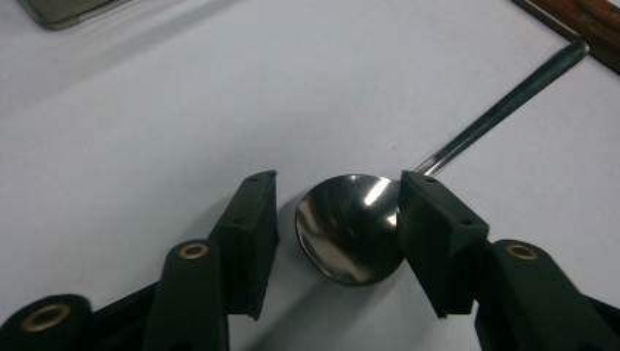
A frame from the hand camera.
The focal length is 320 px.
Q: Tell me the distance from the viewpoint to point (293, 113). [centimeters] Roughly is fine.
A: roughly 13 cm
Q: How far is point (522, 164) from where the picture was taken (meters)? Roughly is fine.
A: roughly 0.13 m
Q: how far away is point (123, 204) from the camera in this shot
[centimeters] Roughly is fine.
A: roughly 11 cm
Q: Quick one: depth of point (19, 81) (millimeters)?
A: roughly 124 mm
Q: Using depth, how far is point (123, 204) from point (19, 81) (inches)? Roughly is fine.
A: roughly 3 in
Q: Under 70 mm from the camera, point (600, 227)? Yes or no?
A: no
